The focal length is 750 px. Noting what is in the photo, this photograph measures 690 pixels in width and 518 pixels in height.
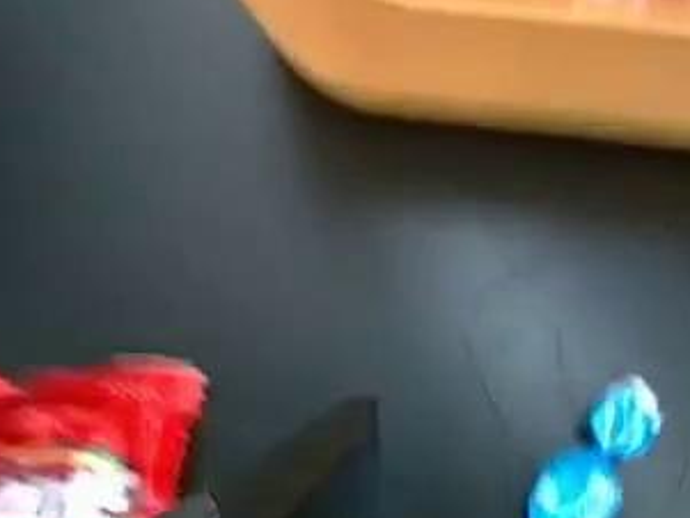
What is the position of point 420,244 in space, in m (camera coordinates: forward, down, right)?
(0.204, -0.004, 0.021)

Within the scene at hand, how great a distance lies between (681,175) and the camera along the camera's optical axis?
0.654 feet

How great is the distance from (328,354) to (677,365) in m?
0.09

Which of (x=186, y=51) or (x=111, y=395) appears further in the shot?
(x=186, y=51)

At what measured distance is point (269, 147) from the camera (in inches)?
8.56

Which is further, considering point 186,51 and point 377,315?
point 186,51

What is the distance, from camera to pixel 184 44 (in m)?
0.23

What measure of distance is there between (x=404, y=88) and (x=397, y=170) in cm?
3.5

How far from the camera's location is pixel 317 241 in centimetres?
20.8

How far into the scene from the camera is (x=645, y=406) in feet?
0.57

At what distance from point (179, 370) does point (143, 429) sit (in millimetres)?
18

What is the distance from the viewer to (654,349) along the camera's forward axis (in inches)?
7.39

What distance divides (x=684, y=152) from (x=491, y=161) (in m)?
0.06

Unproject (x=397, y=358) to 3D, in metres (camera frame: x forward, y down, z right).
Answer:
(0.196, 0.026, 0.014)

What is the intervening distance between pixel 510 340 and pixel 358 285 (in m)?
0.04

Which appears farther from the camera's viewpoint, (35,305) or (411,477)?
(35,305)

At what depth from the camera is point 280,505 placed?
0.239ft

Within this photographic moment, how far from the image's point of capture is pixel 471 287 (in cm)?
19.9

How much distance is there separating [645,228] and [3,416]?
170mm

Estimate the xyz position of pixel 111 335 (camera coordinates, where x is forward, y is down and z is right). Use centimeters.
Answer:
(20.8, 2.0, -5.9)

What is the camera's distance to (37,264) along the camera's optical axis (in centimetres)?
21.6
